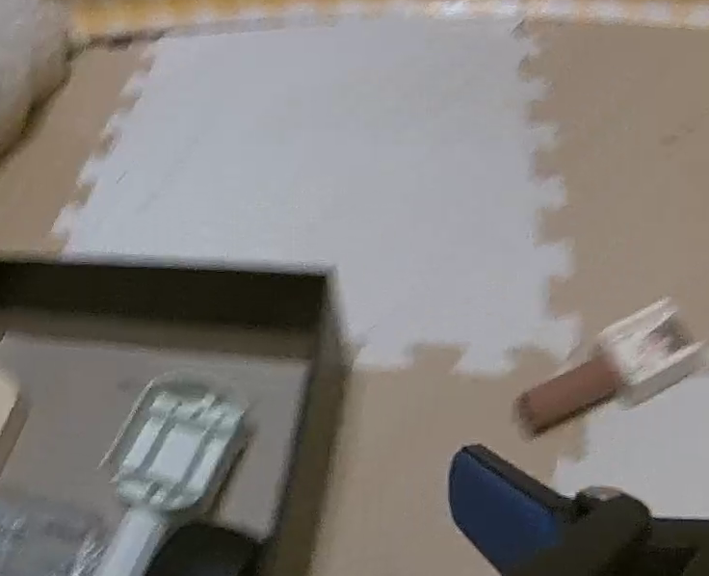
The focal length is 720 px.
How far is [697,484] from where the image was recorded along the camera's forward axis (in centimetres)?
27.4

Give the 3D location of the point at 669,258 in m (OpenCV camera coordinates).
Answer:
(0.165, -0.014, 0.348)

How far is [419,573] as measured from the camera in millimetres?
266

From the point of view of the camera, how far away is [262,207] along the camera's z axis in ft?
1.318

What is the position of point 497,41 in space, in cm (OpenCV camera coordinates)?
(10.6, -17.1, 48.1)

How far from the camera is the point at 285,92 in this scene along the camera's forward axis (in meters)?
0.469

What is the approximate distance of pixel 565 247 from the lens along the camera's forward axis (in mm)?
360

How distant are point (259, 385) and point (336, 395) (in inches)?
1.73

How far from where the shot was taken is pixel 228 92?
0.477 m

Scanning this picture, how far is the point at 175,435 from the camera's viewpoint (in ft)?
0.972

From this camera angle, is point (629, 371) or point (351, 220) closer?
point (629, 371)

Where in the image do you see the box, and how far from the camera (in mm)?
(316, 368), 254 mm

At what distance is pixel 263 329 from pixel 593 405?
151 millimetres

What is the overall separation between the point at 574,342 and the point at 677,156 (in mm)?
152

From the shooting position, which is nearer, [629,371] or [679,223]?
[629,371]

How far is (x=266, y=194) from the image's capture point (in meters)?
0.409

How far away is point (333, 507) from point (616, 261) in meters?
0.186

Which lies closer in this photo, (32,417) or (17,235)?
(32,417)
